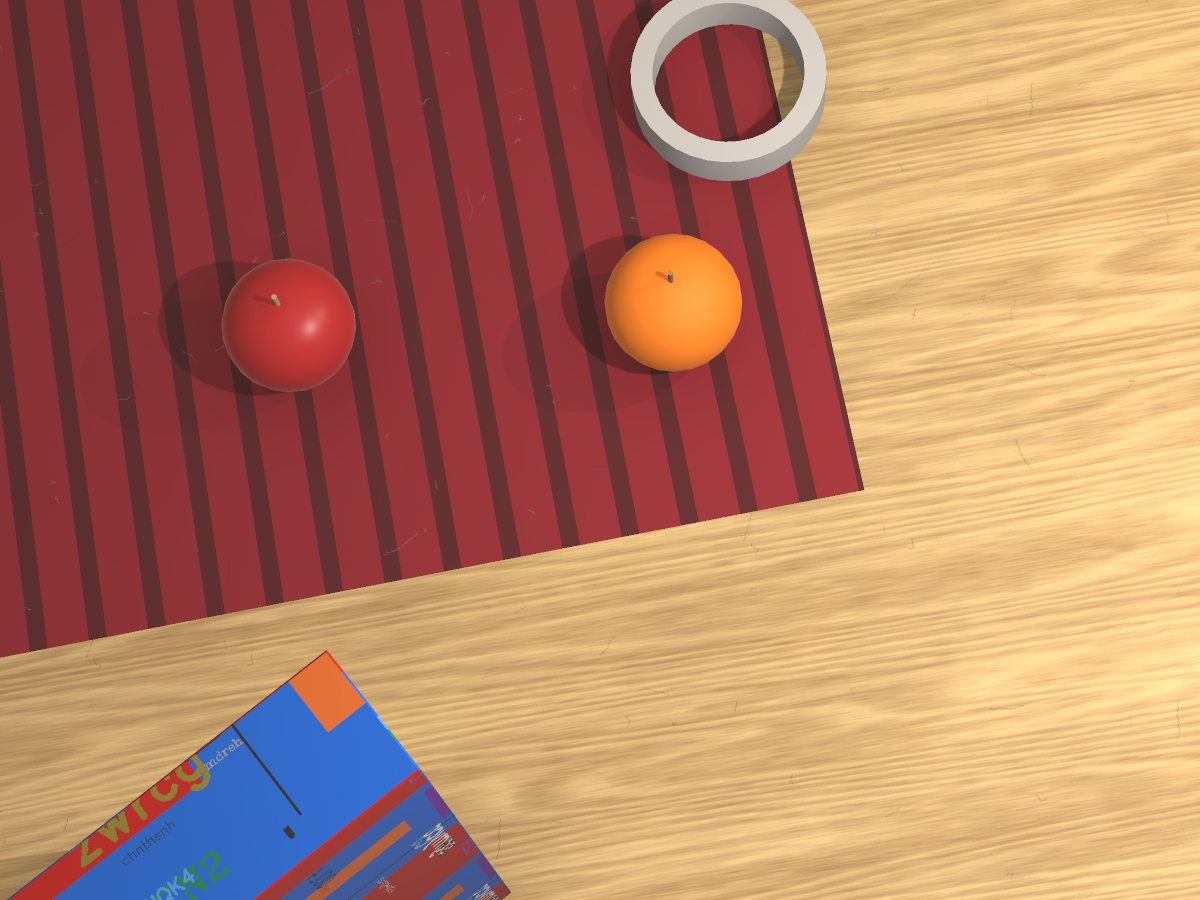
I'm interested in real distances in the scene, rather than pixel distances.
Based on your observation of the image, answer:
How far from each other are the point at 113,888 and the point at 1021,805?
1.576ft

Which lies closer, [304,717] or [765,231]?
[304,717]

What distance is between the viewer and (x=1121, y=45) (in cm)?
131.3

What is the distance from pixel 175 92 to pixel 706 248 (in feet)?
0.984

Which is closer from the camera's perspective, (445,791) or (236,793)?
(236,793)

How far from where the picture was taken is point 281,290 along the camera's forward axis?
1.238 meters

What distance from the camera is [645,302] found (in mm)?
1226

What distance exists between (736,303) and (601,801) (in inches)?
9.63

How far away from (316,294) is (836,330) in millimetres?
255

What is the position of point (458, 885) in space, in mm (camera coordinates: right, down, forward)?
(-60, 186, 1106)

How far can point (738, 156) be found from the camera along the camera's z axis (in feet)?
4.205

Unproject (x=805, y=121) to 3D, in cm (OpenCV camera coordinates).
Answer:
(10.2, -16.3, 128.5)

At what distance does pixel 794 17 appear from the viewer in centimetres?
130.2

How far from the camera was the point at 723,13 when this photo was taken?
4.323 ft

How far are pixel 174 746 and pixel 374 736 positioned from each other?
14.32 inches

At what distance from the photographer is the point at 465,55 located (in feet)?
4.375

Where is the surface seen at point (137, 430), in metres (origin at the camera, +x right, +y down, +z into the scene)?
(-0.229, -0.010, 1.285)

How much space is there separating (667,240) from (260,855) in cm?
45.0

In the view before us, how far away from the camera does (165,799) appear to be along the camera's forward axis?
0.897 m

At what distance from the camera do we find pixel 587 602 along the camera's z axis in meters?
1.245

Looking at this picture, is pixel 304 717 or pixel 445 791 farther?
pixel 445 791
